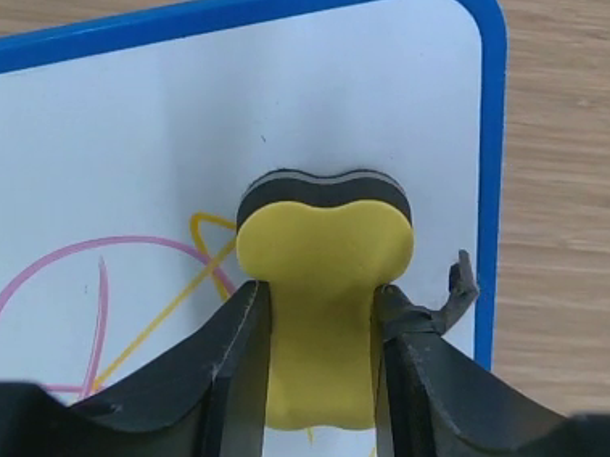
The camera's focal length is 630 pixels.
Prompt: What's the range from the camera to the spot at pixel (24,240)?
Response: approximately 160 millimetres

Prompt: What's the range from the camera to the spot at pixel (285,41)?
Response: approximately 139 millimetres

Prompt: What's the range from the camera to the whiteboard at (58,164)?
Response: approximately 150 millimetres

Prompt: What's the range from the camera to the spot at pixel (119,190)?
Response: approximately 153 millimetres

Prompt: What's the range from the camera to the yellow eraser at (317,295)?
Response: approximately 144 millimetres

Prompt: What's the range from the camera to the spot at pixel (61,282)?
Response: approximately 165 millimetres

